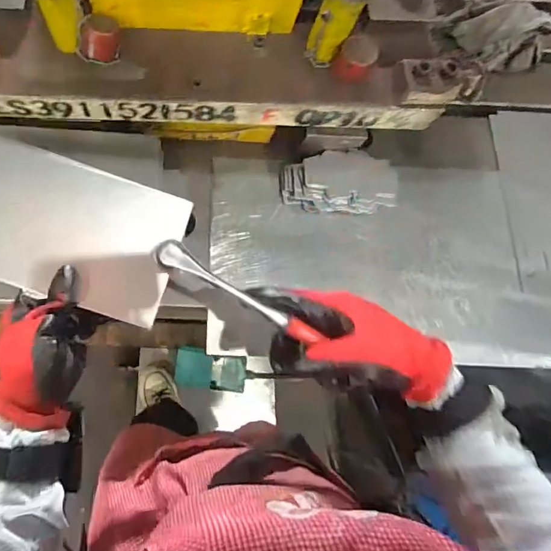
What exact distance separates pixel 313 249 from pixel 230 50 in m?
0.27

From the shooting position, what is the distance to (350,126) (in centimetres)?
56.3

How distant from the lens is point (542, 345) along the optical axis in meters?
0.66

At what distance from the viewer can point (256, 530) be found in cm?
28.0

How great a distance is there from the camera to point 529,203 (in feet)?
2.28

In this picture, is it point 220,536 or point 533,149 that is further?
point 533,149

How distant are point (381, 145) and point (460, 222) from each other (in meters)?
0.15

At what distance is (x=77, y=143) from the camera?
1.680ft

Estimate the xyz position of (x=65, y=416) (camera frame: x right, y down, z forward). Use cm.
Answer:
(-18.3, 11.9, 38.8)

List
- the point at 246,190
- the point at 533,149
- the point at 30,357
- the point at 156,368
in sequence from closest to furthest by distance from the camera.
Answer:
1. the point at 30,357
2. the point at 246,190
3. the point at 533,149
4. the point at 156,368

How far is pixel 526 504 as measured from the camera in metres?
0.40

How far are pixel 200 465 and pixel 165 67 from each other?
430 millimetres

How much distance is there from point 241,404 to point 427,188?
0.98 meters

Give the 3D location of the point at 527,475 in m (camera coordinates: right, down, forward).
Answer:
(0.179, 0.140, 0.408)

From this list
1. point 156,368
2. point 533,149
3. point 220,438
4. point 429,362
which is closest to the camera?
point 429,362

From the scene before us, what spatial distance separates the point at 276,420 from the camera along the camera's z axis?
1383mm

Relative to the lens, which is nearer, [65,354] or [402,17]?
[65,354]

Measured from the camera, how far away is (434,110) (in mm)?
541

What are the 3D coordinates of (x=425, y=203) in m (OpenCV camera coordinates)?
(0.193, -0.102, 0.641)

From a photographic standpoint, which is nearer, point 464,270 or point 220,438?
point 220,438

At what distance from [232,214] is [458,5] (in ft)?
1.53

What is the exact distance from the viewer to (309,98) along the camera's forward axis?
0.54 m

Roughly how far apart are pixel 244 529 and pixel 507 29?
70.3 centimetres
